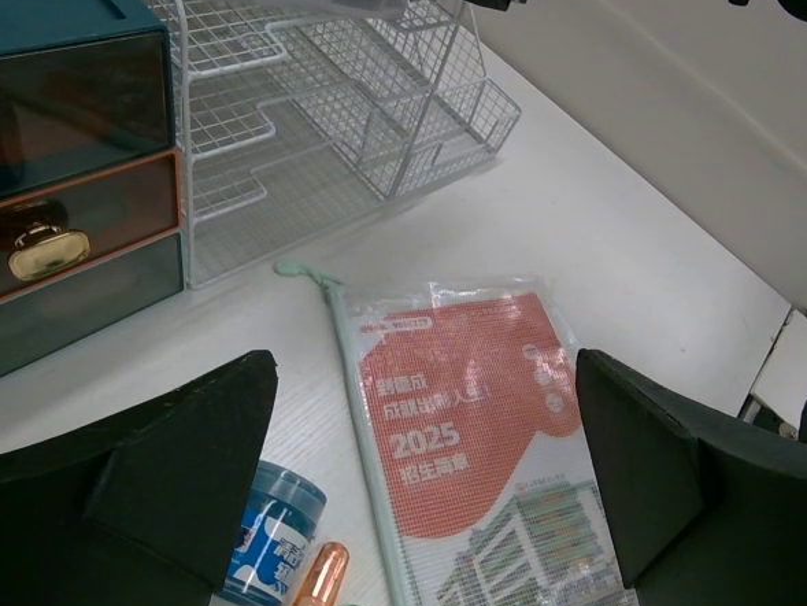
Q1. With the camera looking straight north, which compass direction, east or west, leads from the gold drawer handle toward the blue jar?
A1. east

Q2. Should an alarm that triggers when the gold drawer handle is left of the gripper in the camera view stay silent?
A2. no

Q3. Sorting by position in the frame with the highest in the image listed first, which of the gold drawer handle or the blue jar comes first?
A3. the gold drawer handle

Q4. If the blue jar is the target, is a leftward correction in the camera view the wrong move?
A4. no

